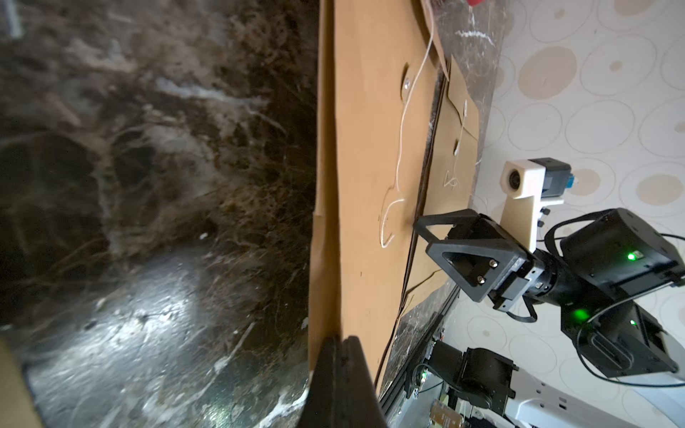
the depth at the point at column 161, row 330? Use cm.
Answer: 10.4cm
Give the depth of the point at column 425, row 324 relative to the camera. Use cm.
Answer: 48.0cm
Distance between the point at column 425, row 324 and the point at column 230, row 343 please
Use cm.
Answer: 44.0cm
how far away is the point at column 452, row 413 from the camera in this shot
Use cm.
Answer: 69.9cm
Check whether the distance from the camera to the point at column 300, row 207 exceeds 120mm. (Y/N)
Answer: Y
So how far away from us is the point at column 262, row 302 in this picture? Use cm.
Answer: 14.5cm
